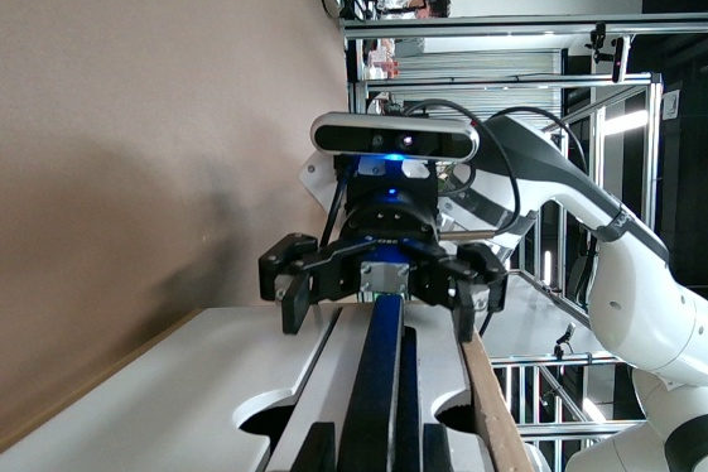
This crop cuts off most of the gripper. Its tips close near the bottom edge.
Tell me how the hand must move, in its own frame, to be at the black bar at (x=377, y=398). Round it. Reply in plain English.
Go 0 centimeters to the right, 2 centimeters up and 0 centimeters back.
